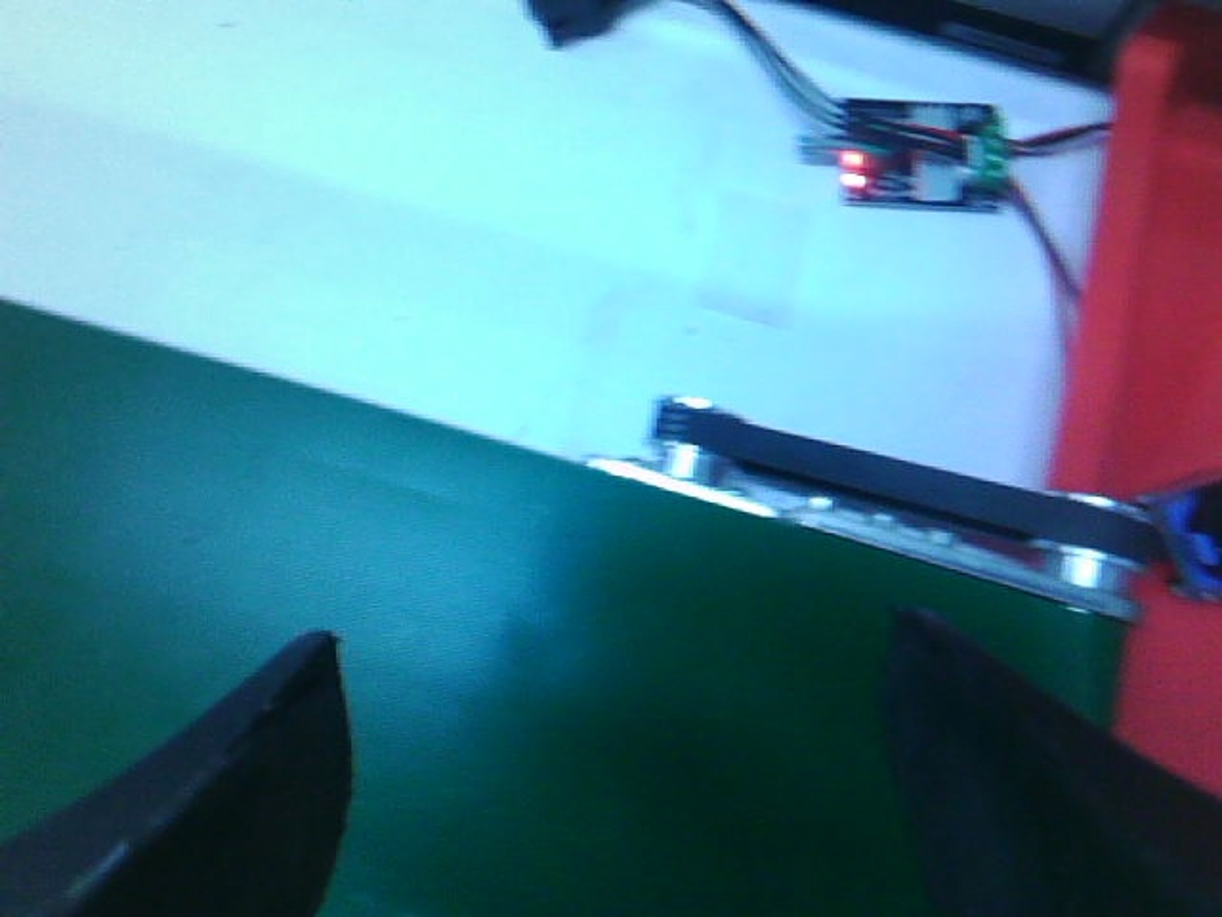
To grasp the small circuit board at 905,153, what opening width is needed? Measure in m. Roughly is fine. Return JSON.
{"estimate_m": 0.03}

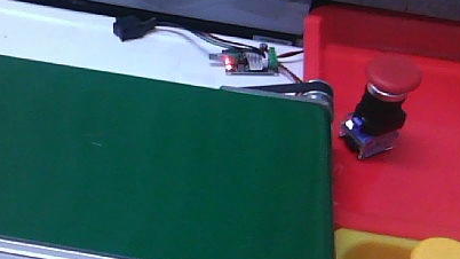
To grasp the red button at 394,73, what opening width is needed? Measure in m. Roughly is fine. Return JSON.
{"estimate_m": 0.04}

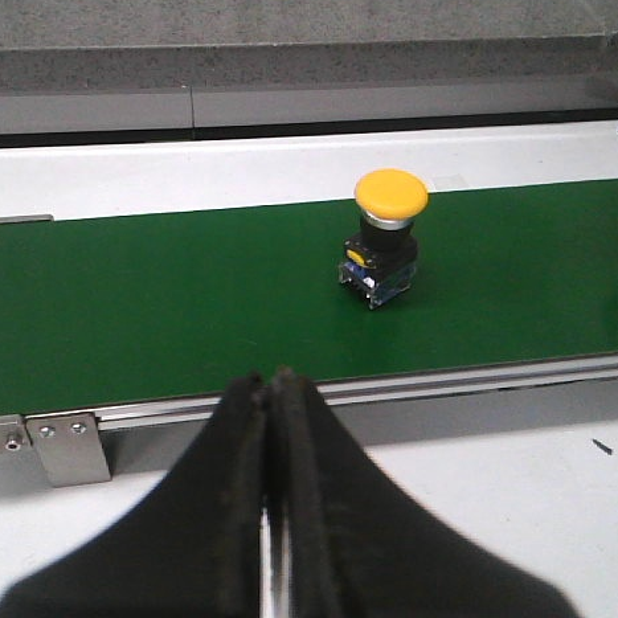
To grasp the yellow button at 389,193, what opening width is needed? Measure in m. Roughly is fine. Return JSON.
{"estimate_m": 0.04}

